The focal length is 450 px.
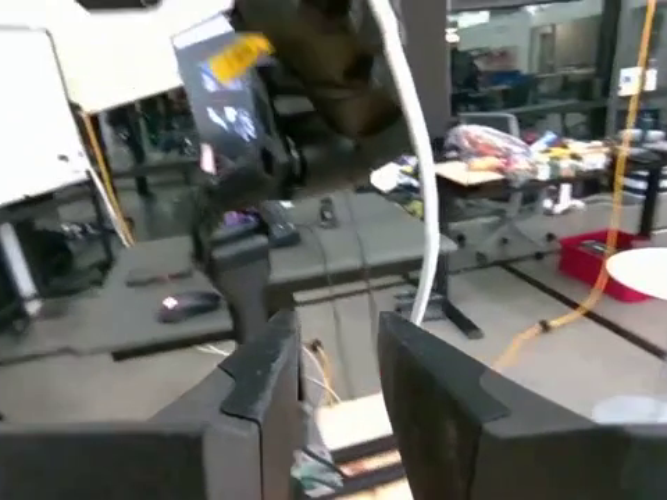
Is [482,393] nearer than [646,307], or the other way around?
[482,393]

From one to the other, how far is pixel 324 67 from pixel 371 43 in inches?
0.84

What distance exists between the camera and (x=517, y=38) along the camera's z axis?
3.808m

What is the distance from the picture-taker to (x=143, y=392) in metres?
2.117

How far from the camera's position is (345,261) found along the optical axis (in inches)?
35.91

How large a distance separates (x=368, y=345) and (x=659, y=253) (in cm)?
133.7

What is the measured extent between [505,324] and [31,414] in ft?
8.056

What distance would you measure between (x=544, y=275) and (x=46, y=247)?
334.7 centimetres

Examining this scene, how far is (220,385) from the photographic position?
0.067 metres

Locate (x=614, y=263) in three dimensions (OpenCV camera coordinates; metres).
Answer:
(0.956, 0.045, 1.595)

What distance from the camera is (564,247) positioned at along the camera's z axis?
3.055 metres

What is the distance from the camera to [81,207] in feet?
10.069

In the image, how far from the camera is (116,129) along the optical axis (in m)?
3.208

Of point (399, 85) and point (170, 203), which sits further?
point (170, 203)

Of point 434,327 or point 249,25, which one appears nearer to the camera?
point 249,25

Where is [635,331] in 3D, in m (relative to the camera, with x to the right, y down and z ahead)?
(1.514, 0.409, 2.356)

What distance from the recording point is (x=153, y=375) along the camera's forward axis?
2.247 meters

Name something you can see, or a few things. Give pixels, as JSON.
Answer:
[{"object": "thin white cord", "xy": [428, 207]}]
